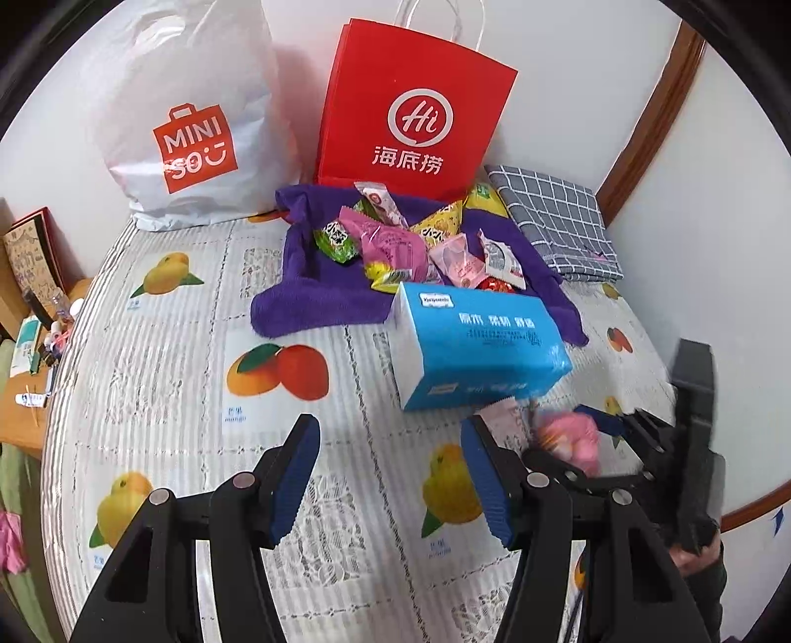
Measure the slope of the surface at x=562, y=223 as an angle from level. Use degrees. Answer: 22°
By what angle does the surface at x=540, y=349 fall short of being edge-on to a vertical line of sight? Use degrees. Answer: 82°
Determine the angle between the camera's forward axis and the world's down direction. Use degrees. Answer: 44°
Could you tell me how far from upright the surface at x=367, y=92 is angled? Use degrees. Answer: 2°
